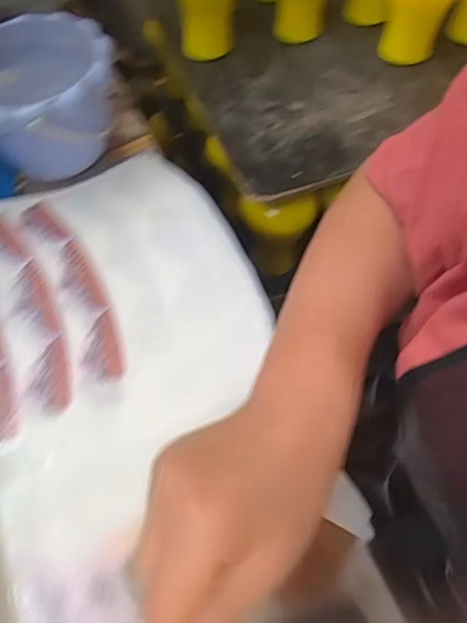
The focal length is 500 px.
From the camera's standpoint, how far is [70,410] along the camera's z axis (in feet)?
1.318

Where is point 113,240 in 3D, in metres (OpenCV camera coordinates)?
(-0.116, -0.069, 0.476)

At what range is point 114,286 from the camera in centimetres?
45.3

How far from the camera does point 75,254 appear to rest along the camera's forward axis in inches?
18.28

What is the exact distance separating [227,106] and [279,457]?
0.566 metres

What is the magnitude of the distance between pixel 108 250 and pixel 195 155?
0.639 metres

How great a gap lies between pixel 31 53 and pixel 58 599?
1.574ft

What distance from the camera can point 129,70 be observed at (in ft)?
3.706

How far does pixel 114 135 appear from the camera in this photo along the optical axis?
54.4cm

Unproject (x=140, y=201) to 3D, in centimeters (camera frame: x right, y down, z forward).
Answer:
(-9.5, -11.3, 49.8)

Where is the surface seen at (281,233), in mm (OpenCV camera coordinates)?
(66, -109, 692)

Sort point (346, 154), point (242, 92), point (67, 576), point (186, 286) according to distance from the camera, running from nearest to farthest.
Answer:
1. point (67, 576)
2. point (186, 286)
3. point (346, 154)
4. point (242, 92)

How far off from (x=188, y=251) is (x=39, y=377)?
6.72 inches

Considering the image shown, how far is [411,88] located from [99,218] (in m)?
0.493

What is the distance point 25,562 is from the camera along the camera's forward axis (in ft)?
1.145

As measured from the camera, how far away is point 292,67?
0.729m

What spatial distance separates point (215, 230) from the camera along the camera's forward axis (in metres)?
0.482

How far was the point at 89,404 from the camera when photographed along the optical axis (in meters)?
0.404

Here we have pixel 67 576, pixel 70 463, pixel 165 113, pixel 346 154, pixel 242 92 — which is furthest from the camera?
pixel 165 113

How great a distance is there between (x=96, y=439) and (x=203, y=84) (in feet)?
1.741

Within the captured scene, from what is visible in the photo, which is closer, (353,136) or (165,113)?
(353,136)

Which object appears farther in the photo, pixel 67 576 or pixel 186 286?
pixel 186 286

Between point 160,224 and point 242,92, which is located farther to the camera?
point 242,92
